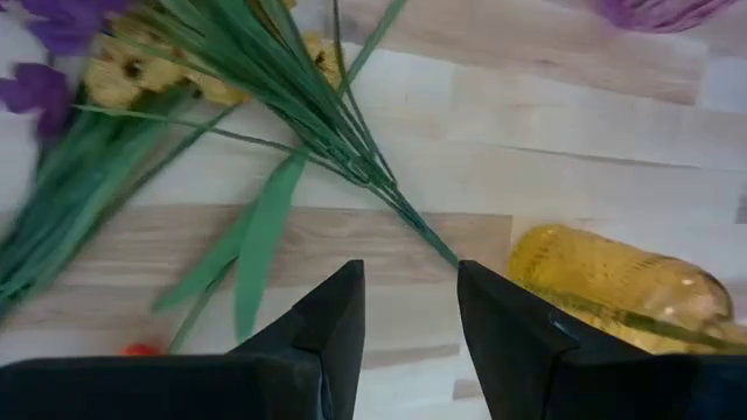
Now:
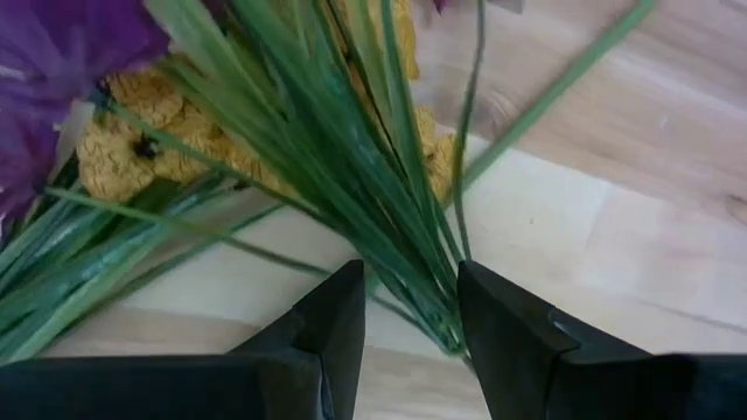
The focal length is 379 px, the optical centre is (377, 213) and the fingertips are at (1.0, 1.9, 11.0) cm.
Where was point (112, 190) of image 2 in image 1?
[116, 104]
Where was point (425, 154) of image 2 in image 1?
[314, 56]
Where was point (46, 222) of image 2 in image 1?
[74, 133]
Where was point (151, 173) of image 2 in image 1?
[137, 87]
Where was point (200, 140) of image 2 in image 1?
[169, 61]
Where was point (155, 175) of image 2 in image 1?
[141, 88]
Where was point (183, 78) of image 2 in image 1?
[152, 19]
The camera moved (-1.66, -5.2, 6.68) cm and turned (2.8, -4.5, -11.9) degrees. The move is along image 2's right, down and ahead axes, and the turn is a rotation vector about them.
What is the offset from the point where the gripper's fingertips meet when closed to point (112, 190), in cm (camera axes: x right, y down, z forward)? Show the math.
Match in image 1: (116, 104)
Lens distortion: small
With the camera's turn undone = (116, 104) rotated by (-2.8, 4.5, 11.9) degrees = (185, 83)
Disparity in y = 83 − 190 = -107 px
Pixels from centre = 83 − 213 = -130 px
Depth = (focal length × move down − pixels from centre × move ahead) / disparity = (379 × (-5.2) − (-130) × 6.68) / (-107) = (-1970.8 − (-868.4)) / (-107) = -1102.4 / (-107) = 10.3 cm
Right of the camera = (x − centre x) × depth / focal length = (112 − 377) × 10.3 / 379 = -7.2 cm
Down from the camera = (y − centre y) × depth / focal length = (190 − 213) × 10.3 / 379 = -0.6 cm
From the fingertips = (right, down, depth) − fingertips = (-7.2, -0.6, 10.3) − (1.0, 1.9, 11.0) = (-8.2, -2.5, -0.7) cm
Between the fingers? no
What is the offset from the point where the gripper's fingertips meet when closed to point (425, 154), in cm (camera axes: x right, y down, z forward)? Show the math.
Match in image 1: (314, 56)
Lens distortion: small
With the camera's turn undone = (314, 56) rotated by (-2.8, 4.5, 11.9) degrees = (376, 72)
Disparity in y = 72 − 154 = -82 px
Pixels from centre = 72 − 213 = -141 px
Depth = (focal length × move down − pixels from centre × move ahead) / disparity = (379 × (-5.2) − (-141) × 6.68) / (-82) = (-1970.8 − (-941.88)) / (-82) = -1028.92 / (-82) = 12.5 cm
Right of the camera = (x − centre x) × depth / focal length = (425 − 377) × 12.5 / 379 = 1.6 cm
Down from the camera = (y − centre y) × depth / focal length = (154 − 213) × 12.5 / 379 = -1.9 cm
From the fingertips = (right, down, depth) − fingertips = (1.6, -1.9, 12.5) − (1.0, 1.9, 11.0) = (0.6, -3.8, 1.5) cm
Between the fingers? no
